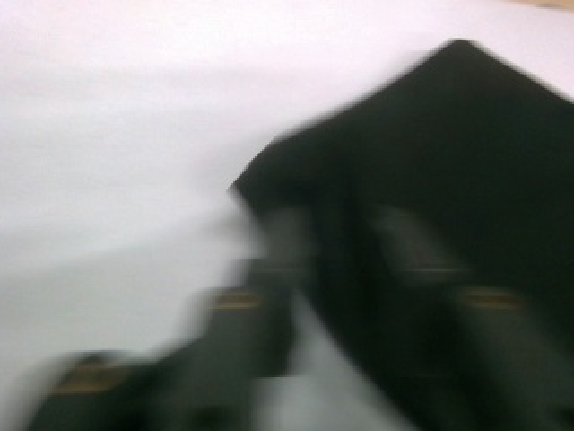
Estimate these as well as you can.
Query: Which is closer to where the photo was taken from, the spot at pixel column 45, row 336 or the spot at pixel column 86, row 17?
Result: The spot at pixel column 45, row 336.
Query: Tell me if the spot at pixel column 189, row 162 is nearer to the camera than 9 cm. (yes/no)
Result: No.
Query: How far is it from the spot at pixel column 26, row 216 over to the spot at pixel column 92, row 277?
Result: 2.4 cm.
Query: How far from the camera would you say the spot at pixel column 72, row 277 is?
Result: 9.7 cm.
